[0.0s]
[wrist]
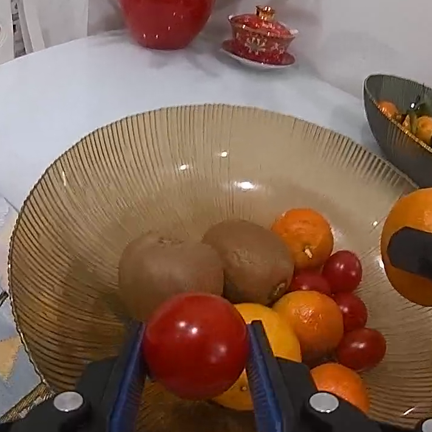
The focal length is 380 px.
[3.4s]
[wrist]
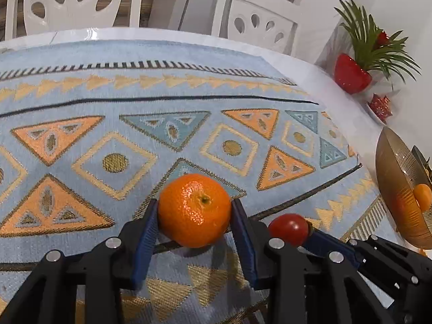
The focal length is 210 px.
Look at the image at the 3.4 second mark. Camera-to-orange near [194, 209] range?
The estimated depth of the orange near [194, 209] from the camera is 4.0 in.
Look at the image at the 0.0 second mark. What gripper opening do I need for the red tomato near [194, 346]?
The real width of the red tomato near [194, 346] is roughly 1.2 in.
